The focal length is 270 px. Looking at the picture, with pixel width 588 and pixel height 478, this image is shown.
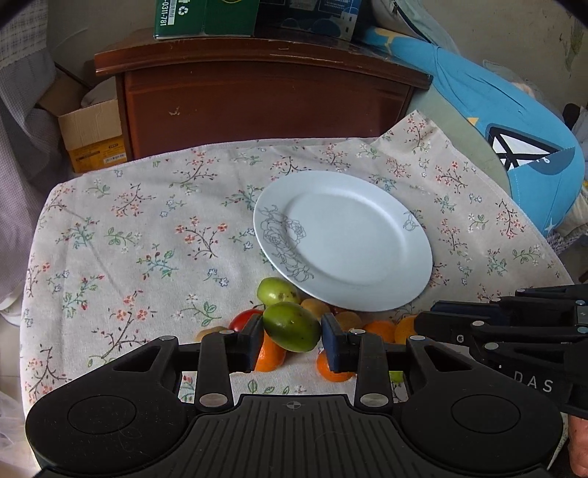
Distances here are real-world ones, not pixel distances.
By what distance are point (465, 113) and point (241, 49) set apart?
334 mm

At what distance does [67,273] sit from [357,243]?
0.312 meters

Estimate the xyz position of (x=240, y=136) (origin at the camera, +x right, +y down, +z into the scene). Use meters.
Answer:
(-0.079, -0.168, 0.361)

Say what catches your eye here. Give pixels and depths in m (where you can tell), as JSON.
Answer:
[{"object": "wooden cabinet", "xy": [264, 99], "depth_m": 0.327}, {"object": "red fruit", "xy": [246, 320]}, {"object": "floral tablecloth", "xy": [147, 228], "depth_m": 0.262}]

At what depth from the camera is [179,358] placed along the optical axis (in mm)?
88

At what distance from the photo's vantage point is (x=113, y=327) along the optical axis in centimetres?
19.1

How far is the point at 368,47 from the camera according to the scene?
0.417 meters

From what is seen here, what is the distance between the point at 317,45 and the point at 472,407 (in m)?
0.370

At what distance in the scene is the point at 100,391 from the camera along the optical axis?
2.13 inches

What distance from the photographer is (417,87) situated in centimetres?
39.7

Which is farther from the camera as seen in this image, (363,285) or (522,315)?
(363,285)

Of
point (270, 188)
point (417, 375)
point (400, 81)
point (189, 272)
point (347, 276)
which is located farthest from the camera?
point (400, 81)

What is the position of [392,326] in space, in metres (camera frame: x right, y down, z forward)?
(0.081, 0.061, 0.214)

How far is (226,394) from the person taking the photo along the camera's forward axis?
6.4 cm

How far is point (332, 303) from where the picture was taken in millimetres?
226

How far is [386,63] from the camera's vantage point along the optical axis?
0.316 metres

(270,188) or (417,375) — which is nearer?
(417,375)

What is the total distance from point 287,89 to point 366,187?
173 millimetres
